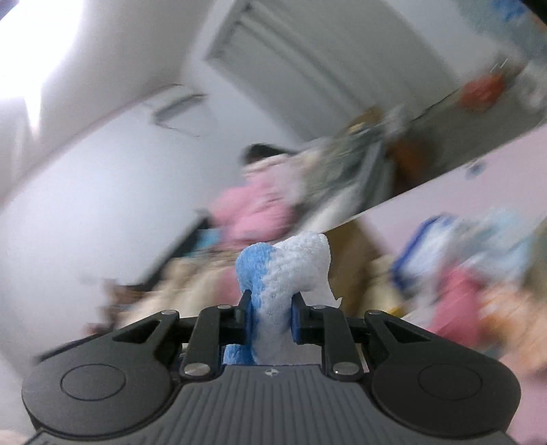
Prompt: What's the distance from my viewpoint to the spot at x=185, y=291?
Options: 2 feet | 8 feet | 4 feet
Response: 2 feet

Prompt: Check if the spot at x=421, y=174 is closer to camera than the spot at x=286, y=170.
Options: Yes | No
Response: No

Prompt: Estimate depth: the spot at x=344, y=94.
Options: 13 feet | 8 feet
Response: 8 feet

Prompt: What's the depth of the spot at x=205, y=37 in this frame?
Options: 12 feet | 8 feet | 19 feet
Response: 8 feet

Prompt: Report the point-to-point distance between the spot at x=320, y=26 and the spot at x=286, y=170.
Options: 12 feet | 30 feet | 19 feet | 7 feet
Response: 7 feet

